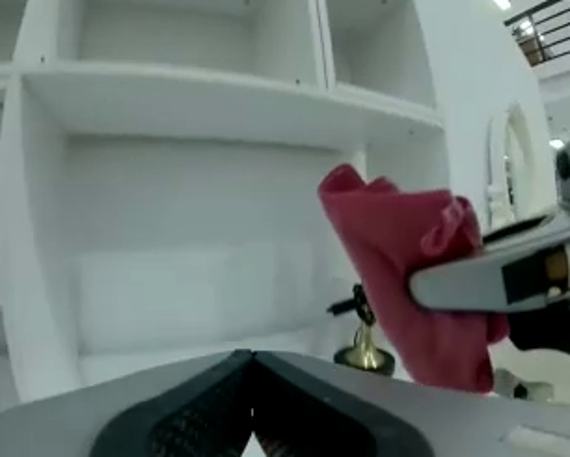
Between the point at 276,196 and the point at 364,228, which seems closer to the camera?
the point at 364,228

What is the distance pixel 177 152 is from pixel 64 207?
0.24 meters

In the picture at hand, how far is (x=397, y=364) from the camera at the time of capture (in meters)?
0.57

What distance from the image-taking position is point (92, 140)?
17.23 inches

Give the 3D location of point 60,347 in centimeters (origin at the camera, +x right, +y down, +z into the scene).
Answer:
(-33.7, 19.0, 33.3)

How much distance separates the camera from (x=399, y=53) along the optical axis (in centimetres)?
55.5

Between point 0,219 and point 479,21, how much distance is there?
195.9cm

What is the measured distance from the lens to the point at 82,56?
40.9 centimetres

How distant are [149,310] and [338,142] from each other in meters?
0.54

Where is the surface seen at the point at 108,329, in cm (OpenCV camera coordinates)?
(-33.6, 20.1, 46.7)

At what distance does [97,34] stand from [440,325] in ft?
2.27

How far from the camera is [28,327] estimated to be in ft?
0.79

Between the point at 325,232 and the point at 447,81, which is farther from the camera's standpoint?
the point at 447,81

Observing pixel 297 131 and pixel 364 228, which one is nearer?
pixel 364 228

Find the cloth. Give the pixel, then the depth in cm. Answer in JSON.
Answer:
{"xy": [401, 278], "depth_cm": 16.2}

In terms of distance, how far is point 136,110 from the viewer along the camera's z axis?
0.36 meters

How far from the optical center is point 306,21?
383 millimetres

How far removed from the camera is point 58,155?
361 millimetres
